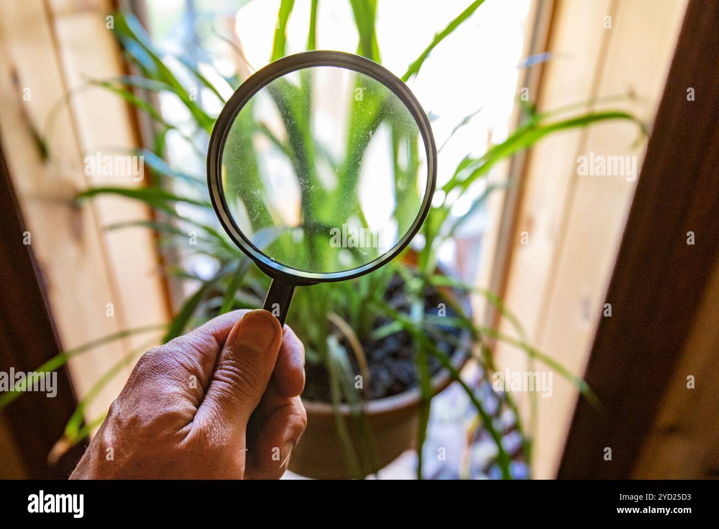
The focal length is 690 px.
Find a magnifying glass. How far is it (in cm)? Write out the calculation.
Pixel: (321, 170)
Endpoints: (272, 312), (360, 57)
Span in the image = √((360 - 272)² + (312 - 57)²) = 270 px
True span ≈ 10.2 cm
Distance from the camera = focal length × true span / span in the image = 690 × 10.2 / 270 = 26.1 cm
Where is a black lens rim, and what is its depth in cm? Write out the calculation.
Pixel: (241, 102)
Endpoints: (256, 263), (366, 58)
Span in the image = √((366 - 256)² + (263 - 58)²) = 233 px
True span ≈ 8.2 cm
Distance from the camera = focal length × true span / span in the image = 690 × 8.2 / 233 = 24.3 cm
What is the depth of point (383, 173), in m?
0.272
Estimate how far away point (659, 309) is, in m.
0.334
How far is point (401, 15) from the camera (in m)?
0.412
